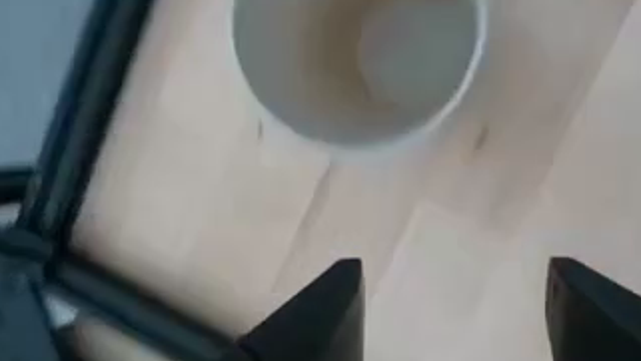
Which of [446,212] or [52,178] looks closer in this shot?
[446,212]

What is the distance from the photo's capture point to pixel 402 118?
29.7 centimetres

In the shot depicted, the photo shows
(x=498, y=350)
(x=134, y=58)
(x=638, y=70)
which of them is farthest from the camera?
(x=134, y=58)

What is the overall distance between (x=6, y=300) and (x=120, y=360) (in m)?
0.06

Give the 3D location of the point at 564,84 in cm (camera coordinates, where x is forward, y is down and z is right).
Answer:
(27.5, -4.2, 10.8)

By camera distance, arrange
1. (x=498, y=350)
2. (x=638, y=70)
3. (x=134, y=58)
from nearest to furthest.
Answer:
(x=638, y=70), (x=498, y=350), (x=134, y=58)

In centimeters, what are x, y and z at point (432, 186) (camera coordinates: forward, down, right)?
(29.9, 0.3, 5.3)

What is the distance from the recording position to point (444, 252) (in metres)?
0.30

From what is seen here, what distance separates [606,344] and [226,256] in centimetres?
27.2

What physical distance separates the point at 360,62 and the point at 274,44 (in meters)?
0.08

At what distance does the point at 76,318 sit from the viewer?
1.137 ft

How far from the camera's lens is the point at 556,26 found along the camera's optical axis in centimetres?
27.4

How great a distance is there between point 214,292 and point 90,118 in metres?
0.11

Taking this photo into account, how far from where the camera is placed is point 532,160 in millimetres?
283

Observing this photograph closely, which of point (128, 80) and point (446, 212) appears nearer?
point (446, 212)

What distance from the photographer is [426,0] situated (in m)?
0.29

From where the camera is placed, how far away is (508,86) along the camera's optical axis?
28.3 cm

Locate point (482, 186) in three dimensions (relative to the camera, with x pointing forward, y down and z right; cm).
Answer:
(29.2, 0.3, 7.5)

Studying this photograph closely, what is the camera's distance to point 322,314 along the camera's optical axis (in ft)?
0.28

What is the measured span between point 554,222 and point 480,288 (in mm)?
46

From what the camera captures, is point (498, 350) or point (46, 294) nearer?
point (498, 350)

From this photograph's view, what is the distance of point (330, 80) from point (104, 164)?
144mm

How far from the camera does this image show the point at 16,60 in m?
1.37
